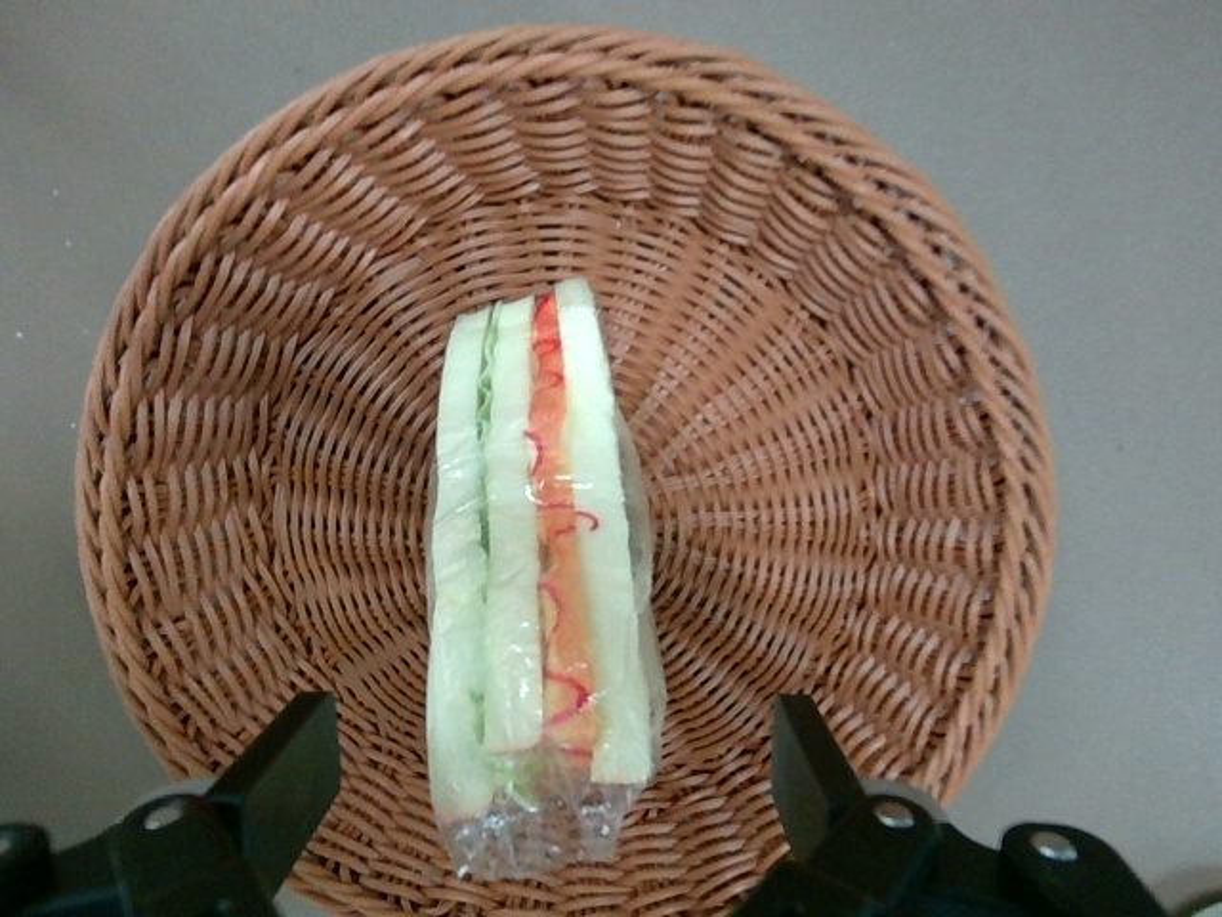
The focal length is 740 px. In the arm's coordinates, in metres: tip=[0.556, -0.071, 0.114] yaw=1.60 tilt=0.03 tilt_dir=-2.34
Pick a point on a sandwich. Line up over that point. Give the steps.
Sandwich: at (537, 574)
Where the gripper would land: (561, 705)
Offset right in the picture ~ -0.005 m
Offset up in the picture ~ 0.027 m
Picture right, in the arm's axes = (cos(yaw), sin(yaw)) = (cos(1.60), sin(1.60)) = (-0.029, 1.000)
Picture up, in the arm's axes = (-sin(yaw), cos(yaw)) = (-1.000, -0.029)
Move = offset right * picture right + offset up * picture up = -0.005 * (-0.029, 1.000) + 0.027 * (-1.000, -0.029) = (-0.027, -0.006) m
Goal = tip + move = (0.556, -0.071) + (-0.027, -0.006) = (0.529, -0.077) m
Length of the move = sqrt((-0.027)**2 + (-0.006)**2) = 0.028 m
Lined up before the move (within 0.02 m)? 0.028 >= 0.02, so no
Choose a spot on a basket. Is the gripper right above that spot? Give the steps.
Basket: at (858, 383)
Where the gripper would land: (561, 705)
Offset right in the picture ~ 0.095 m
Offset up in the picture ~ 0.067 m
Picture right, in the arm's axes = (cos(yaw), sin(yaw)) = (cos(1.60), sin(1.60)) = (-0.029, 1.000)
Picture up, in the arm's axes = (-sin(yaw), cos(yaw)) = (-1.000, -0.029)
Move = offset right * picture right + offset up * picture up = 0.095 * (-0.029, 1.000) + 0.067 * (-1.000, -0.029) = (-0.070, 0.093) m
Goal = tip + move = (0.556, -0.071) + (-0.070, 0.093) = (0.486, 0.022) m
Length of the move = sqrt((-0.070)**2 + 0.093**2) = 0.116 m
Lined up (within 0.02 m)? 0.116 >= 0.02, so no
